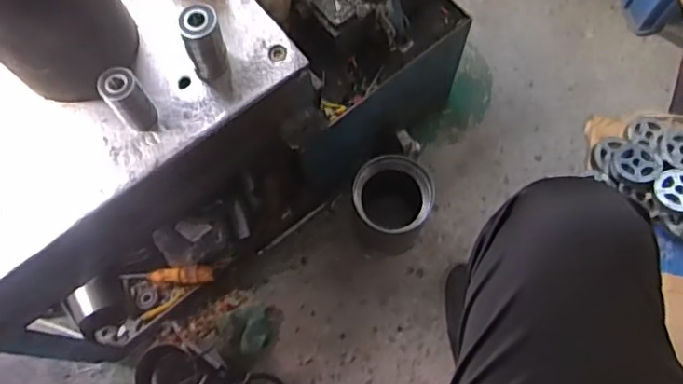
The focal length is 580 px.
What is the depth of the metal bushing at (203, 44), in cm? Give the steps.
Edges: (191, 5), (214, 83)
Real span across the line of sight ≈ 8.3 cm
Apparent span = √((214 − 191)² + (83 − 5)²) = 81 px
Distance = focal length × real span ÷ apparent span = 580 × 8.3 ÷ 81 = 59.4 cm
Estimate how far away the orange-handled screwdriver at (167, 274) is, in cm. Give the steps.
Edges: (121, 278), (214, 274)
Real span across the line of sight ≈ 15.4 cm
Apparent span = √((214 − 121)² + (278 − 274)²) = 93 px
Distance = focal length × real span ÷ apparent span = 580 × 15.4 ÷ 93 = 96.0 cm
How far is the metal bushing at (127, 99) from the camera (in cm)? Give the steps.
Edges: (106, 70), (151, 131)
Real span across the line of sight ≈ 7.5 cm
Apparent span = √((151 − 106)² + (131 − 70)²) = 76 px
Distance = focal length × real span ÷ apparent span = 580 × 7.5 ÷ 76 = 57.2 cm
